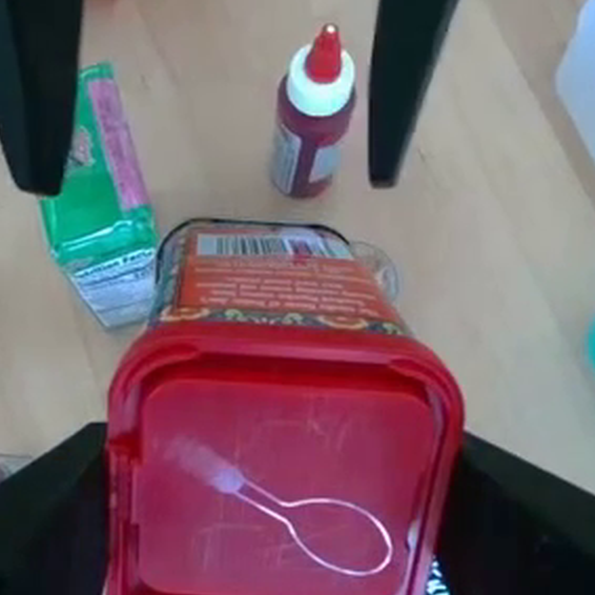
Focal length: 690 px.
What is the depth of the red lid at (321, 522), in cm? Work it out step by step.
True size ≈ 4.4 cm
Edges: (113, 513), (437, 527)
Size in the image = sqrt((437 - 113)^2 + (527 - 513)^2) = 324 px
Distance = focal length * true size / size in the image = 690 * 4.4 / 324 = 9.4 cm
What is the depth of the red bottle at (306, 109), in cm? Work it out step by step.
True size ≈ 3.4 cm
Edges: (275, 100), (350, 122)
Size in the image = sqrt((350 - 275)^2 + (122 - 100)^2) = 78 px
Distance = focal length * true size / size in the image = 690 * 3.4 / 78 = 30.1 cm
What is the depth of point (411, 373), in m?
0.087
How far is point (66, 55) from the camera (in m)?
0.125
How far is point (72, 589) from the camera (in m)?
0.081
